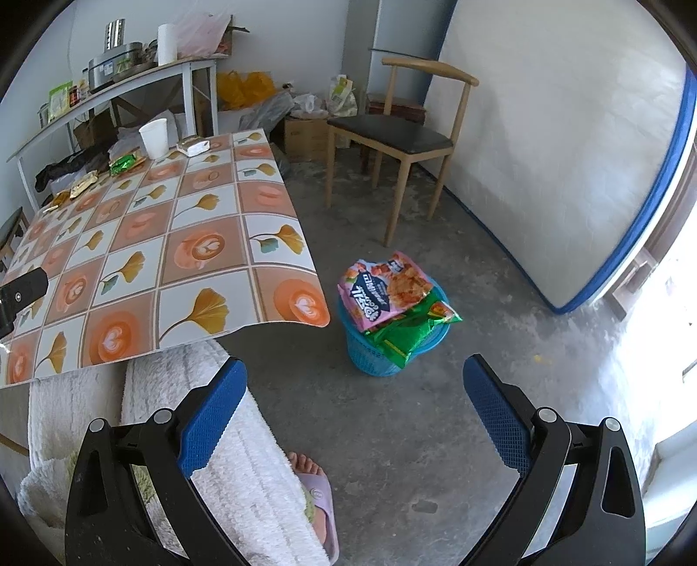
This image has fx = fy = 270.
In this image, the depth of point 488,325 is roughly 0.857 m.
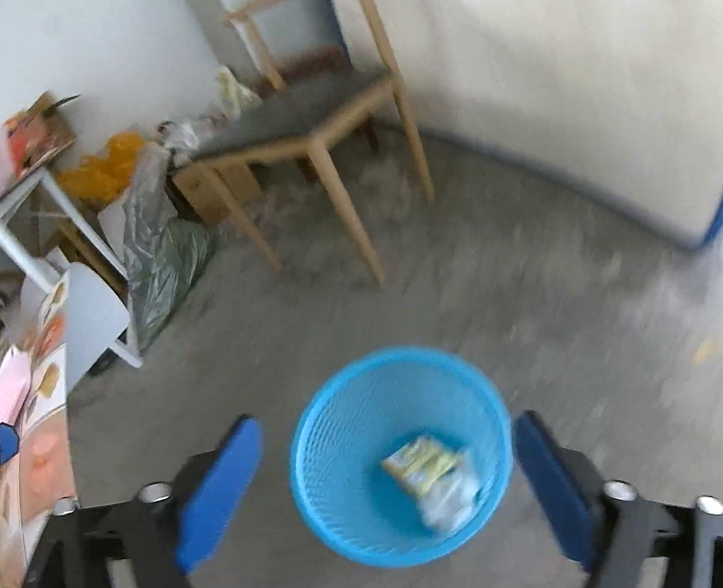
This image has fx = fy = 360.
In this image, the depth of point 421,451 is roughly 0.485 m.
